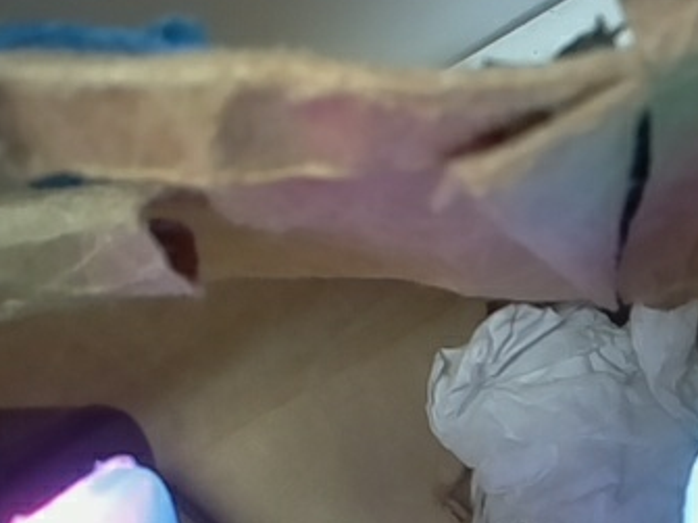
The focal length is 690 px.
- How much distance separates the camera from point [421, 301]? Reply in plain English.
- 0.141m.
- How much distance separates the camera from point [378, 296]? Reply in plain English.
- 0.143m.
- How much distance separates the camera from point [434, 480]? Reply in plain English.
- 0.135m.
